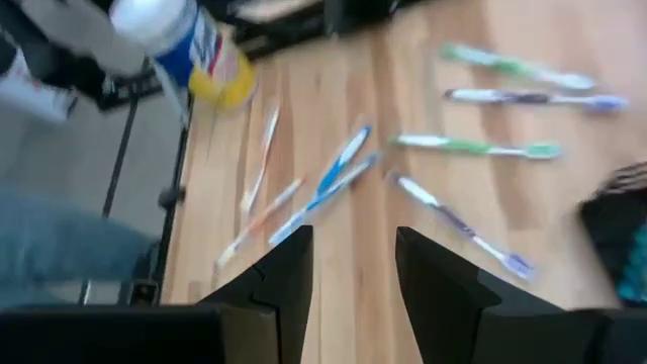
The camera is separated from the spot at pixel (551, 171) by 14.0 in.
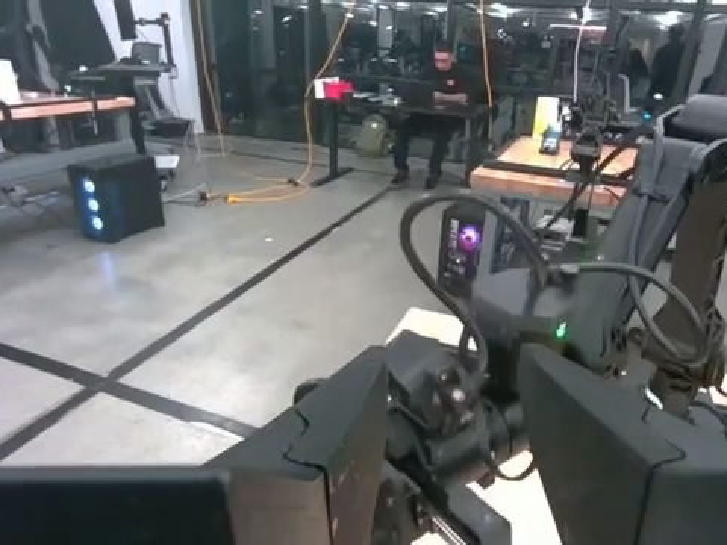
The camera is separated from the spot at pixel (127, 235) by 135.1 in.
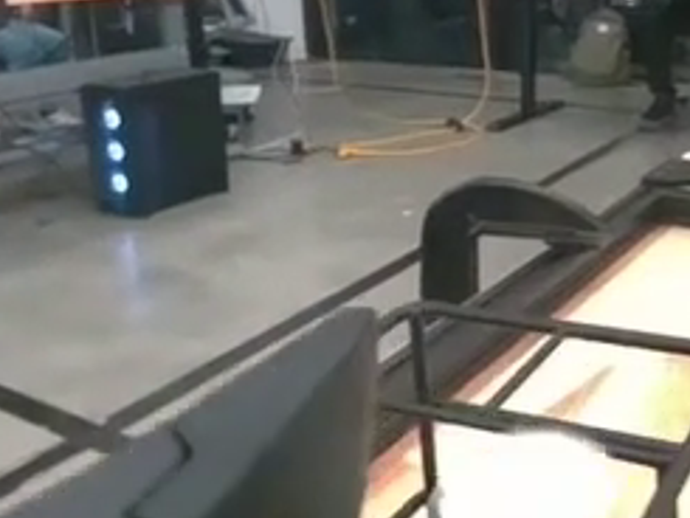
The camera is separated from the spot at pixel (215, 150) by 143.0 in.
